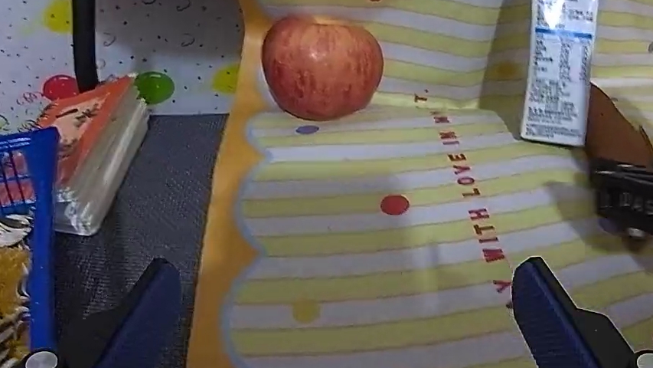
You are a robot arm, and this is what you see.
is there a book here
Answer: yes
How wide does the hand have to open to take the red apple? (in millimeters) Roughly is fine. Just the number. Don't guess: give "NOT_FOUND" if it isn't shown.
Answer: 80
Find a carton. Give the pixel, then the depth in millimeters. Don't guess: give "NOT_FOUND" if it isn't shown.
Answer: (x=563, y=55), 250 millimeters
